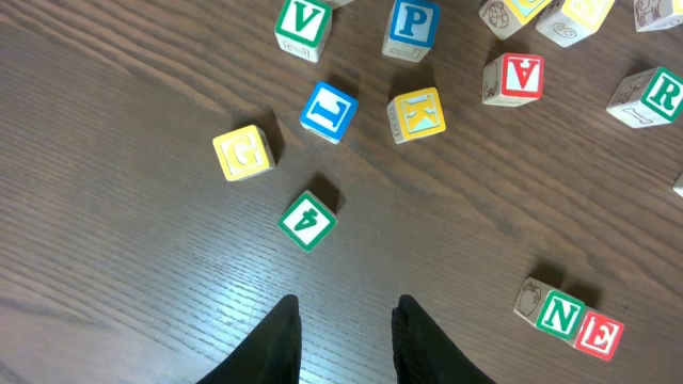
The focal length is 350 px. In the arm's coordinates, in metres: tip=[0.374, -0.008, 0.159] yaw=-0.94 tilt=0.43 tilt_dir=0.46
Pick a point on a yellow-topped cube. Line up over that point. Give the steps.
Yellow-topped cube: pixel (242, 149)
Spot straight below the gripper: (326, 236)
Error right in the picture ≈ -0.055 m
Error up in the picture ≈ 0.057 m
Picture right, in the arm's axes = (cos(yaw), sin(yaw)) = (cos(-0.94), sin(-0.94)) = (0.590, -0.808)
Picture up, in the arm's axes = (-sin(yaw), cos(yaw)) = (0.808, 0.590)
Move = error right × picture right + error up × picture up = -0.055 × (0.590, -0.808) + 0.057 × (0.808, 0.590) = (0.014, 0.078) m
Target = tip + move = (0.374, -0.008) + (0.014, 0.078) = (0.388, 0.070) m
Length of the move = √(0.014² + 0.078²) = 0.079 m
Lined up before the move (within 0.02 m)? 0.079 ≥ 0.02, so no
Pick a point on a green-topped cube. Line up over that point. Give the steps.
Green-topped cube: pixel (306, 223)
Spot straight below the gripper: (326, 236)
Error right in the picture ≈ -0.014 m
Error up in the picture ≈ 0.009 m
Picture right, in the arm's axes = (cos(yaw), sin(yaw)) = (cos(-0.94), sin(-0.94)) = (0.590, -0.808)
Picture up, in the arm's axes = (-sin(yaw), cos(yaw)) = (0.808, 0.590)
Move = error right × picture right + error up × picture up = -0.014 × (0.590, -0.808) + 0.009 × (0.808, 0.590) = (-0.001, 0.017) m
Target = tip + move = (0.374, -0.008) + (-0.001, 0.017) = (0.373, 0.009) m
Length of the move = √((-0.001)² + 0.017²) = 0.017 m
Lined up before the move (within 0.02 m)? 0.017 < 0.02, so yes
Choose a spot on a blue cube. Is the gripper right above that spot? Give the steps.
Blue cube: pixel (331, 108)
Spot straight below the gripper: (326, 236)
Error right in the picture ≈ 0.003 m
Error up in the picture ≈ 0.085 m
Picture right, in the arm's axes = (cos(yaw), sin(yaw)) = (cos(-0.94), sin(-0.94)) = (0.590, -0.808)
Picture up, in the arm's axes = (-sin(yaw), cos(yaw)) = (0.808, 0.590)
Move = error right × picture right + error up × picture up = 0.003 × (0.590, -0.808) + 0.085 × (0.808, 0.590) = (0.070, 0.048) m
Target = tip + move = (0.374, -0.008) + (0.070, 0.048) = (0.444, 0.040) m
Length of the move = √(0.070² + 0.048²) = 0.085 m
Lined up (within 0.02 m)? 0.085 ≥ 0.02, so no
